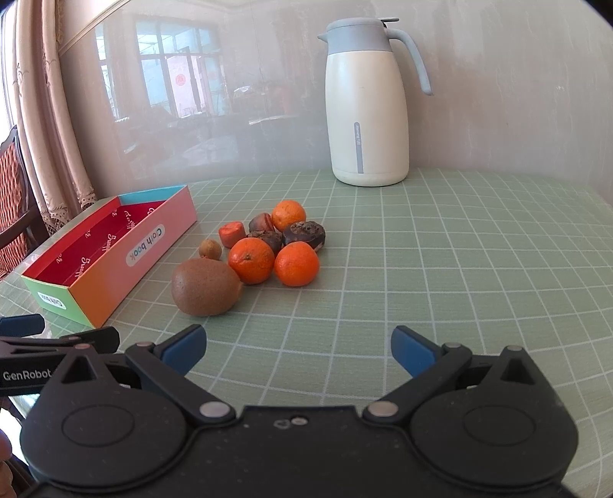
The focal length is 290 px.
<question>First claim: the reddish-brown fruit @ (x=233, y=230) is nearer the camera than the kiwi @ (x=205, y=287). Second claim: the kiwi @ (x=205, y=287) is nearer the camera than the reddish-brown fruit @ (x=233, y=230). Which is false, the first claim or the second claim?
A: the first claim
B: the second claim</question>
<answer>A</answer>
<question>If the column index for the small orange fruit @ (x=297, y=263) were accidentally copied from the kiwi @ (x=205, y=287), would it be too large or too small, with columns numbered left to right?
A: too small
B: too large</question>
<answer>A</answer>
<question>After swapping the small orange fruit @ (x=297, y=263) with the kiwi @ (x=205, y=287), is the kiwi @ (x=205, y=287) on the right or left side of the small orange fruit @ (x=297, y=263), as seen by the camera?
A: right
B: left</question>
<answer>A</answer>
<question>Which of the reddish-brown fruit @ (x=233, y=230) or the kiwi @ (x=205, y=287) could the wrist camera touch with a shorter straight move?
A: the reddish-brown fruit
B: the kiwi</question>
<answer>B</answer>
